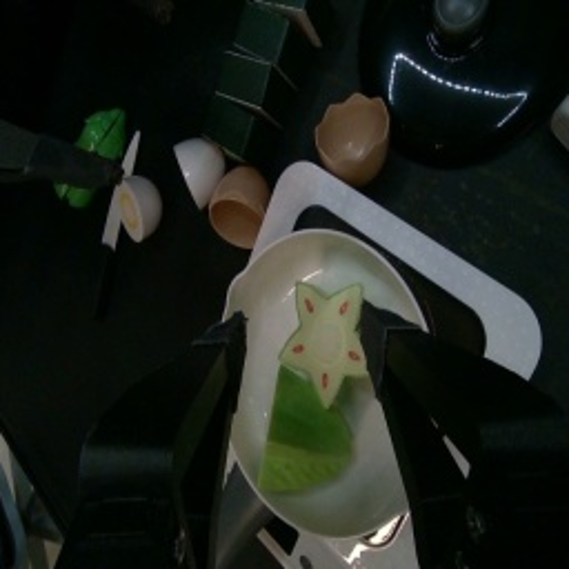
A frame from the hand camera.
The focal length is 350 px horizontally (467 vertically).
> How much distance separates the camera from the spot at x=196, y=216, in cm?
Looks like 27.6 centimeters.
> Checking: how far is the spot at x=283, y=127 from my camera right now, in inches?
Its depth is about 9.4 inches.
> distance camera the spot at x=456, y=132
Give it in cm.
I'd estimate 18.4 centimeters.
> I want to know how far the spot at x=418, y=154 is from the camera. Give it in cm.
Roughly 19.7 centimeters from the viewpoint.
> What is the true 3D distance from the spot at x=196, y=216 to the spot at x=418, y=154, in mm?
Just about 166 millimeters.
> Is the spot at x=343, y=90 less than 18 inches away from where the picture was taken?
yes
